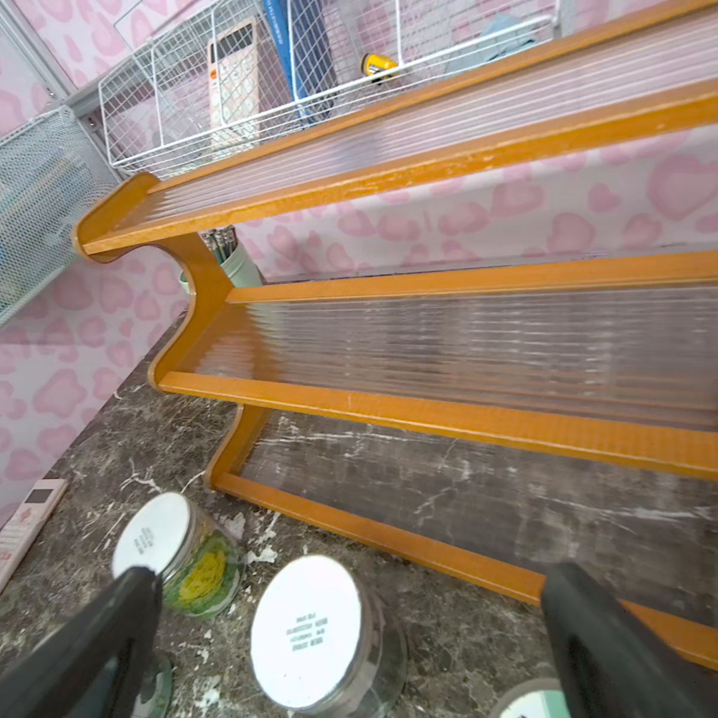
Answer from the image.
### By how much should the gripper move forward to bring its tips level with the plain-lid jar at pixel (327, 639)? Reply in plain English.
The forward offset of the plain-lid jar at pixel (327, 639) from the gripper's fingertips along the tool axis is 3.8 in.

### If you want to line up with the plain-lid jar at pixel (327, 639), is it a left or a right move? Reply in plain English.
To center on the plain-lid jar at pixel (327, 639), the arm must translate left.

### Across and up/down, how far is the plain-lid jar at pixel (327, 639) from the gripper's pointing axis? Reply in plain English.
The in-plane displacement from the gripper axis to the plain-lid jar at pixel (327, 639) amounts to 0.5 in left and 7.1 in down.

